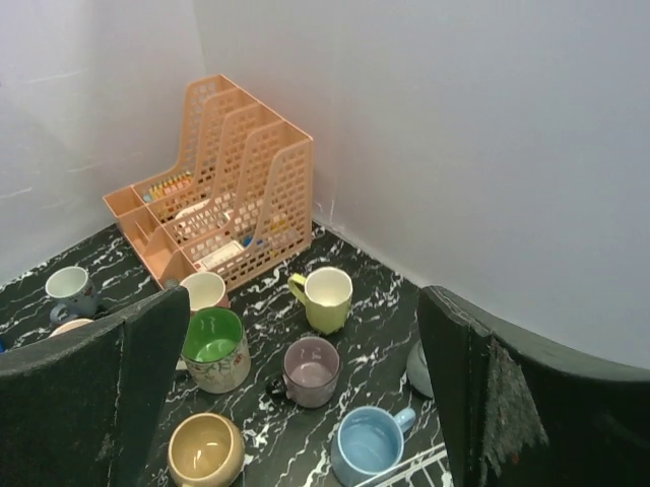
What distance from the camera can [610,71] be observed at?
0.46 metres

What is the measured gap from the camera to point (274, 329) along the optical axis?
2.470ft

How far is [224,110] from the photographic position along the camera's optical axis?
834 millimetres

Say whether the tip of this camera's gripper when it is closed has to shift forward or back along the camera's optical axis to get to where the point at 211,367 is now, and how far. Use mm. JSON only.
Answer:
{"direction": "forward", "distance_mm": 443}

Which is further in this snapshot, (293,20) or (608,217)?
(293,20)

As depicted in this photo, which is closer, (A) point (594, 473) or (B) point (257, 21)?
(A) point (594, 473)

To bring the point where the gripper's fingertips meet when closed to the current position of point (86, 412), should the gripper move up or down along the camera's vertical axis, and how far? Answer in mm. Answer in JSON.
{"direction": "down", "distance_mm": 17}

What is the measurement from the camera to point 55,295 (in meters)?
0.68

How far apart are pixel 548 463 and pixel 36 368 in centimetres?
9.3

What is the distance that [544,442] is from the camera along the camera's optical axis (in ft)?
0.23

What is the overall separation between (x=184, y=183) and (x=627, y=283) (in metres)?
0.87

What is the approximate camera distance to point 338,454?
54.3cm

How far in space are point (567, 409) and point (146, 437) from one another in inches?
4.11

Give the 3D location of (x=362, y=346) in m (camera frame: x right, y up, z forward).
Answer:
(0.067, -0.182, 0.734)

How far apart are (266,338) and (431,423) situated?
0.32m

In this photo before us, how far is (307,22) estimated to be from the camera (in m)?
0.70

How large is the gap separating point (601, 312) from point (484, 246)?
0.20 meters

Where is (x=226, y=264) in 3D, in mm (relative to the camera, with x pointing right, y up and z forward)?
(-187, -32, 755)

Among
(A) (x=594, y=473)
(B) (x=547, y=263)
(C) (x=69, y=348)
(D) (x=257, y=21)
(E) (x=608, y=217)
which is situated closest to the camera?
(A) (x=594, y=473)

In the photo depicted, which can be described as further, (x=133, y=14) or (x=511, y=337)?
(x=133, y=14)

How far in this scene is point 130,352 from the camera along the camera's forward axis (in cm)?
10.0

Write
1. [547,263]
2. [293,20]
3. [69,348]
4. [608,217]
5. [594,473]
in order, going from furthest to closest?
1. [293,20]
2. [547,263]
3. [608,217]
4. [69,348]
5. [594,473]

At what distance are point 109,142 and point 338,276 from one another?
0.59 m

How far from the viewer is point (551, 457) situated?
70mm

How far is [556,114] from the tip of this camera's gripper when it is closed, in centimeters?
52.3

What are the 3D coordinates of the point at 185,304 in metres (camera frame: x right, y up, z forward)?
(-0.051, -0.021, 0.144)

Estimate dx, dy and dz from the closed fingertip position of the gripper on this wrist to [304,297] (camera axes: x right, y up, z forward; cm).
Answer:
(-3.2, -7.8, 60.2)
